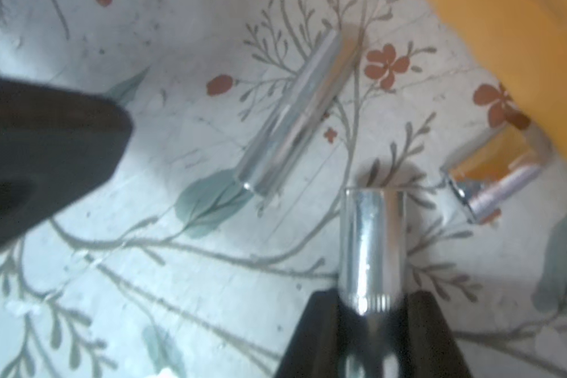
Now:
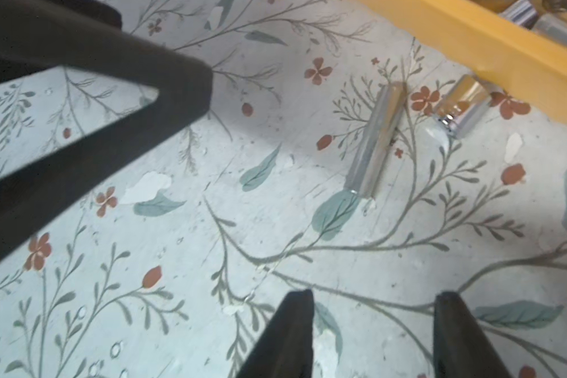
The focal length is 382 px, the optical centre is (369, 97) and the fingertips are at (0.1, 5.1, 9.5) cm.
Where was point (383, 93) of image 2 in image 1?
[327, 38]
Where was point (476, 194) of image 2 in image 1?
[427, 226]
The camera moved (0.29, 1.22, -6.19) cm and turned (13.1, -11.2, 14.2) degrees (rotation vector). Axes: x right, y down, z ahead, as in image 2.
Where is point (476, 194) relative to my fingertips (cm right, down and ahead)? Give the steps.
In image 1: (427, 226)
Lens distortion: small
Corrected for the turn = (427, 226) rotated by (-13.1, 11.2, -14.2) degrees = (566, 312)
Shift in y = 312 - 194 = 118 px
Pixels from centre = 312 - 97 = 215 px
Depth = (focal length · move down - pixels from centre · move ahead) / shift = (382 · 1.22 - 215 · (-6.19)) / 118 = (466.04 - (-1330.85)) / 118 = 1796.89 / 118 = 15.2 cm
Right of the camera ≈ 4.3 cm
Down from the camera ≈ 3.6 cm
From the fingertips = (right, down, depth) - fingertips = (4.3, 3.6, 15.2) - (0.1, 5.1, 9.5) = (4.2, -1.5, 5.7) cm
Between the fingers? no
